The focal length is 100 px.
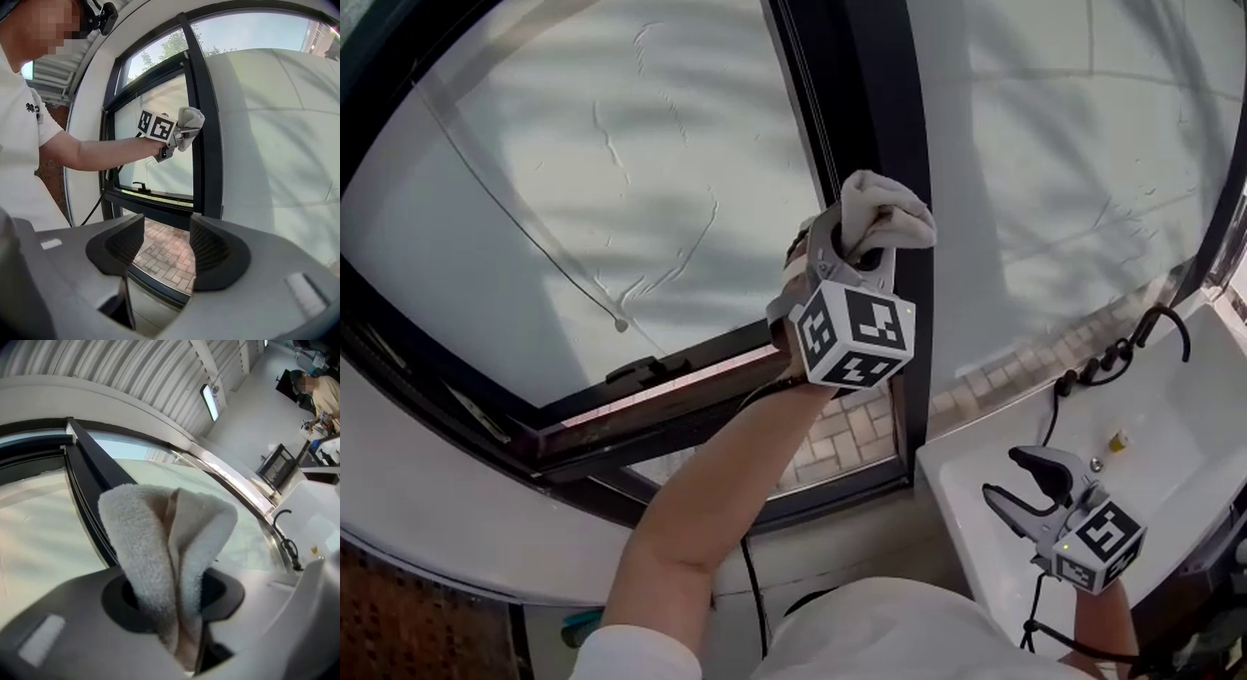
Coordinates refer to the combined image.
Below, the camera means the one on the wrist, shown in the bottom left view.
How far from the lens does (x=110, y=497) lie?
6.0 cm

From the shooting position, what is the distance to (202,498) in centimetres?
7.3

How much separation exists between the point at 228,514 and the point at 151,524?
0.182ft

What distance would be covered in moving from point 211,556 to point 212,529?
20 millimetres

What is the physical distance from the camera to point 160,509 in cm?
7.2

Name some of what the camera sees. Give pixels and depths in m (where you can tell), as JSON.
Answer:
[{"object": "cloth", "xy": [166, 560], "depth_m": 0.062}, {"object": "dark frame bar", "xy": [102, 481]}]

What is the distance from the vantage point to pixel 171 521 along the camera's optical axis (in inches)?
2.84

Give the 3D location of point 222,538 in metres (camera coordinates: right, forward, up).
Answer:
(0.038, 0.067, -0.021)

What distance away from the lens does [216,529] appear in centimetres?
6.8

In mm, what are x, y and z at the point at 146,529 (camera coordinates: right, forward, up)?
(-15, 60, -12)

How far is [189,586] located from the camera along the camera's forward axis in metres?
0.063

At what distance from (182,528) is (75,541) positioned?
21.2cm

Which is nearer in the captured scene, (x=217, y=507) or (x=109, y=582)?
(x=109, y=582)

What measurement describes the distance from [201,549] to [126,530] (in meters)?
0.052

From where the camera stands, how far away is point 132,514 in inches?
2.39

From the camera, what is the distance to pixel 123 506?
0.061 metres
